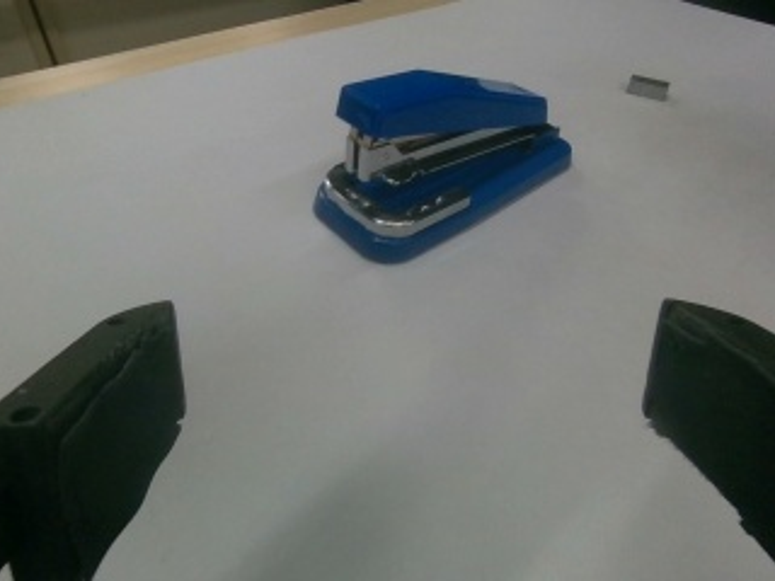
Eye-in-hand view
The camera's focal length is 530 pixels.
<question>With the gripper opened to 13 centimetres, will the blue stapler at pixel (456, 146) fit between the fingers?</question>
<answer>yes</answer>
